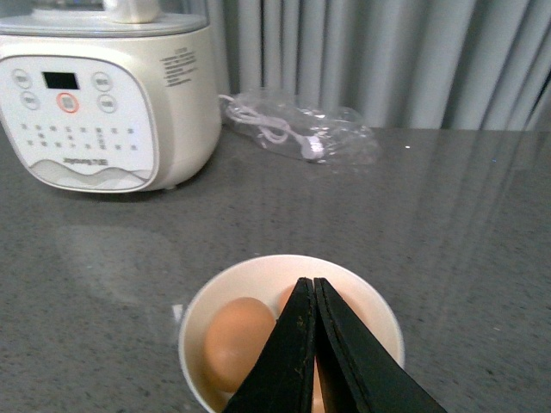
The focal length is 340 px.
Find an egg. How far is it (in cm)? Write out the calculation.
Position in the image: (239, 329)
Endpoints: (211, 383), (255, 298)
Apparent size = √((255 - 211)² + (383 - 298)²) = 96 px
Actual size ≈ 5.2 cm
Depth = focal length · actual size / apparent size = 340 · 5.2 / 96 = 18.4 cm
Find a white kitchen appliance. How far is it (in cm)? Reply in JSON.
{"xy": [109, 98], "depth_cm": 30.0}
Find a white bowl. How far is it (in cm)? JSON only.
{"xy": [261, 277], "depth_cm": 22.7}
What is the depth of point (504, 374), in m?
0.211
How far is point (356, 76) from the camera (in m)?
0.578
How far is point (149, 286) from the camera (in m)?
0.272
